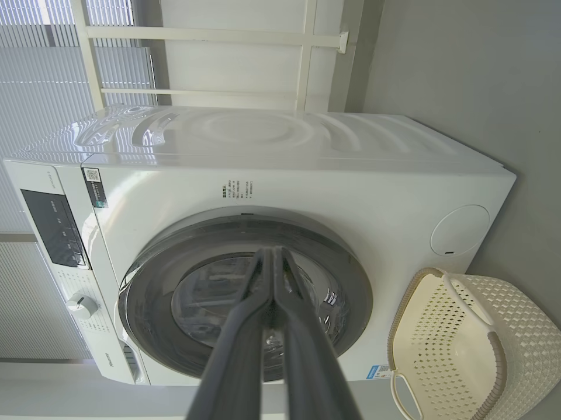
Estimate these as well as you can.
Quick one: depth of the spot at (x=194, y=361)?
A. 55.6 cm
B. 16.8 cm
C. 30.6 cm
A. 55.6 cm
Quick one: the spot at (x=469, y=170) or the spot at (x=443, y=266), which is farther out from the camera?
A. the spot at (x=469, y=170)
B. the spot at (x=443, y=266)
B. the spot at (x=443, y=266)
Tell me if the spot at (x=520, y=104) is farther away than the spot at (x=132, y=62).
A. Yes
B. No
B. No
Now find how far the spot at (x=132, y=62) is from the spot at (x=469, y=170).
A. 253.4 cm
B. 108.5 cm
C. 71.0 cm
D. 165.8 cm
B. 108.5 cm
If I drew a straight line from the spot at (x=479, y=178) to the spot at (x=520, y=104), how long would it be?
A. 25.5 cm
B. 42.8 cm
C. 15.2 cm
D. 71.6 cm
C. 15.2 cm
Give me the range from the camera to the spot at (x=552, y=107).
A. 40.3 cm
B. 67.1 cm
A. 40.3 cm
